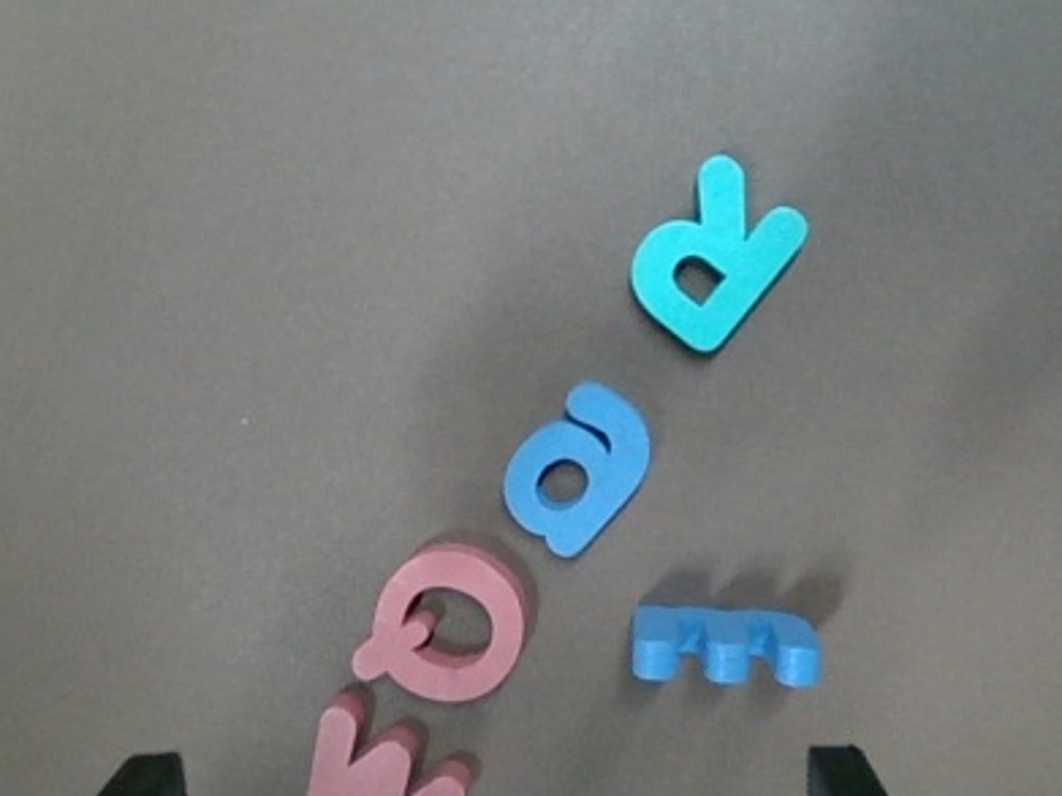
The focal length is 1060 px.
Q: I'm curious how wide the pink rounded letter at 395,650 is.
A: 1.2 in
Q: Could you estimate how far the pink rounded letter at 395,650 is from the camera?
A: 8.7 in
